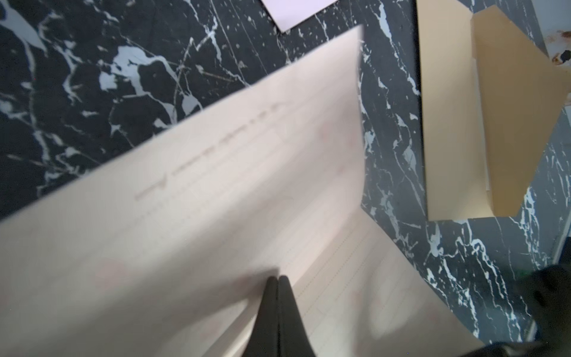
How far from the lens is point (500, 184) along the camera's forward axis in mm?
206

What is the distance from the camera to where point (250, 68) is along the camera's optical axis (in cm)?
11.6

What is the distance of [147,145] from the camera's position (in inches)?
3.64

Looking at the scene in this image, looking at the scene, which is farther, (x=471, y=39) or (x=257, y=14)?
(x=471, y=39)

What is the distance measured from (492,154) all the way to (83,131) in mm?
335

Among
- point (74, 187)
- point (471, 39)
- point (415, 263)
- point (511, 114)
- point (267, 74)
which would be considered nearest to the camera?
point (74, 187)

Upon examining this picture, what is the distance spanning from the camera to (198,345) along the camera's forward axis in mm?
95

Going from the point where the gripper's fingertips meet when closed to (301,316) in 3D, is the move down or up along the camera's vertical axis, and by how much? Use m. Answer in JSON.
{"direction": "down", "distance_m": 0.027}

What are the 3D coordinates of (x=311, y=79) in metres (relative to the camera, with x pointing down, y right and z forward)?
(-0.059, 0.021, 0.132)

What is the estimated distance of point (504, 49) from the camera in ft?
0.657

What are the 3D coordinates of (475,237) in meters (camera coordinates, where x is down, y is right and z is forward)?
(0.060, 0.199, 0.202)

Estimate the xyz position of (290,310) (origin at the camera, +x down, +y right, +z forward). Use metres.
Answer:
(0.046, 0.004, 0.072)

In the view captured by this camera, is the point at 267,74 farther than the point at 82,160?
Yes

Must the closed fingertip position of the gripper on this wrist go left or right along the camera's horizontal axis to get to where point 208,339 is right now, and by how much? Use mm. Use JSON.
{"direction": "left", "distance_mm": 35}

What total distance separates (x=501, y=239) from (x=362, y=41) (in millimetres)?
257

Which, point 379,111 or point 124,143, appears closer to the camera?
point 124,143

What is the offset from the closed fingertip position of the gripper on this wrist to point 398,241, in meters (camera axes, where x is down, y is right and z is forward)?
(-0.001, 0.093, 0.060)

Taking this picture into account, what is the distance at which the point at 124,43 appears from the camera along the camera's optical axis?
0.092 m

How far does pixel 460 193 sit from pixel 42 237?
29.2 centimetres

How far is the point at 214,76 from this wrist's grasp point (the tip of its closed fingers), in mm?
106

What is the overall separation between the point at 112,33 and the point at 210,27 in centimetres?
4.5

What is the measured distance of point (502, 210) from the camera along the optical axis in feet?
0.670

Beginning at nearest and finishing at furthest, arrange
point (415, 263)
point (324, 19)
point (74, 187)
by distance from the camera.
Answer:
point (74, 187)
point (324, 19)
point (415, 263)

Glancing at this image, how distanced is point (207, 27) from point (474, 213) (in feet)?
0.907

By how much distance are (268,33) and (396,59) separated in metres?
0.117

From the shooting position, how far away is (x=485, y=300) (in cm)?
20.1

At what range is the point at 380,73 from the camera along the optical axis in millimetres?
161
